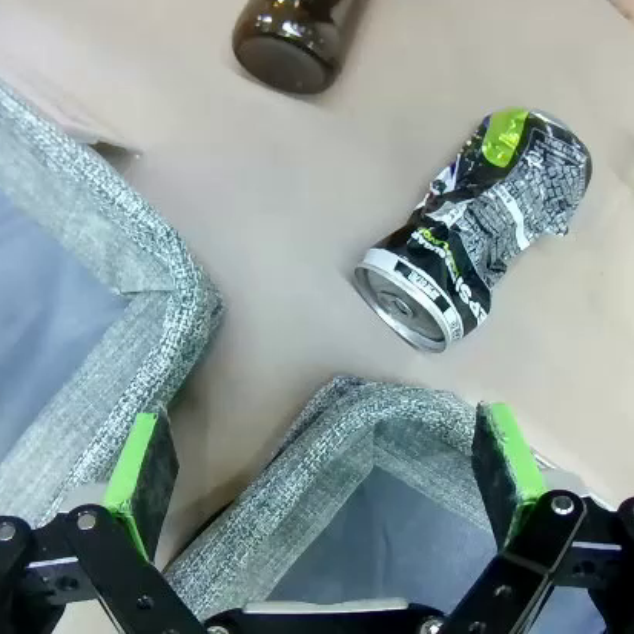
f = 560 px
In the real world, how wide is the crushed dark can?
Roughly 5.5cm

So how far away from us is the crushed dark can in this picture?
Roughly 25.2cm

